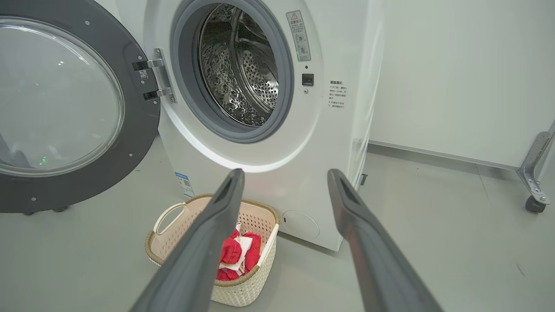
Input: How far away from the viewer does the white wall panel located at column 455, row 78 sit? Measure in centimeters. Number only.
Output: 75.4
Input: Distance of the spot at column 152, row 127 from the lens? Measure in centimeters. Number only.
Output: 57.8
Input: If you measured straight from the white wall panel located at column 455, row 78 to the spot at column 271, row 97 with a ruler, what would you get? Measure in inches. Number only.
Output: 26.8
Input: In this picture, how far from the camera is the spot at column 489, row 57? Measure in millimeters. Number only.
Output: 679
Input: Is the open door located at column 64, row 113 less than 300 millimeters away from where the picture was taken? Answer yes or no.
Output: No
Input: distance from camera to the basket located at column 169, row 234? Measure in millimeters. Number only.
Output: 571
